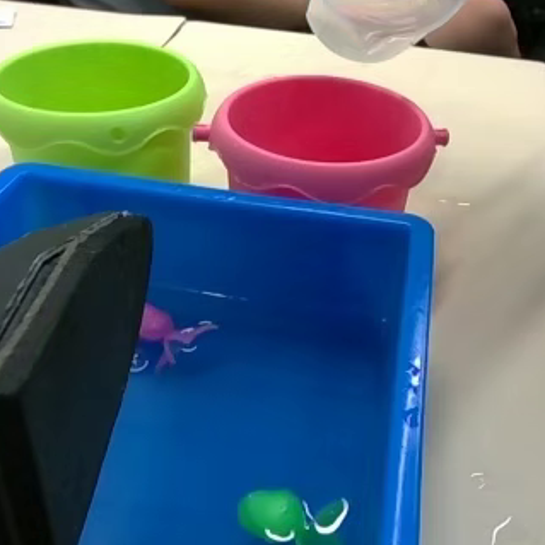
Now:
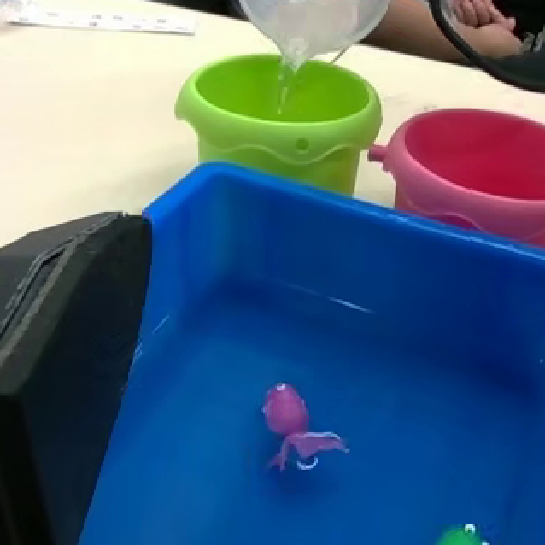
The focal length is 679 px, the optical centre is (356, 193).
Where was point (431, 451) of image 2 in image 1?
[285, 422]
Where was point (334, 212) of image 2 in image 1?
[160, 199]
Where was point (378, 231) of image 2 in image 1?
[209, 212]
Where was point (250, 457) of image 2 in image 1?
hidden
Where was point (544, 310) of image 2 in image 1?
[379, 267]
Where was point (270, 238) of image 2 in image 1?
hidden
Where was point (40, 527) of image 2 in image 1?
on the gripper
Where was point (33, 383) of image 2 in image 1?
on the gripper
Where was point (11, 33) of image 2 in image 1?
out of view
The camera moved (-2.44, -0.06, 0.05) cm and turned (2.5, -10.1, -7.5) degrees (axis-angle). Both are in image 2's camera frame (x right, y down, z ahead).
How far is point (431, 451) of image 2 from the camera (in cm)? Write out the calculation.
In image 1: (285, 422)
Lens distortion: small
With the camera's turn undone = (285, 422) rotated by (-2.5, 10.1, 7.5) degrees = (373, 450)
Parallax in x = 373 - 431 = -58 px
Pixels from centre = 373 - 356 = 17 px
Depth = (focal length · move right - pixels from centre · move ahead) / parallax = (679 · (-2.44) - 17 · 0.05) / (-58) = (-1656.76 - 0.85) / (-58) = -1657.61 / (-58) = 28.6 cm
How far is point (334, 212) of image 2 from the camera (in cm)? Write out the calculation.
In image 1: (160, 199)
Lens distortion: small
With the camera's turn undone = (160, 199) rotated by (-2.5, 10.1, 7.5) degrees = (283, 211)
Parallax in x = 283 - 334 = -51 px
Pixels from centre = 283 - 356 = -73 px
Depth = (focal length · move right - pixels from centre · move ahead) / parallax = (679 · (-2.44) - (-73) · 0.05) / (-51) = (-1656.76 - (-3.65)) / (-51) = -1653.11 / (-51) = 32.4 cm
